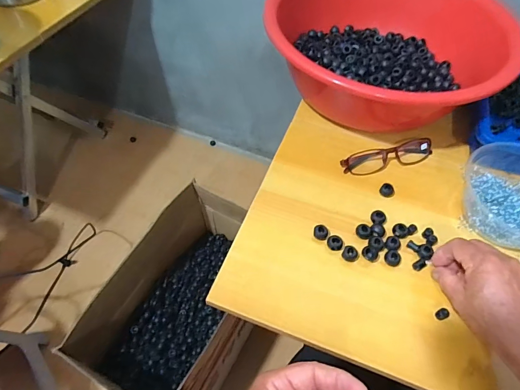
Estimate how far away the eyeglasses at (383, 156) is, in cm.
47.5
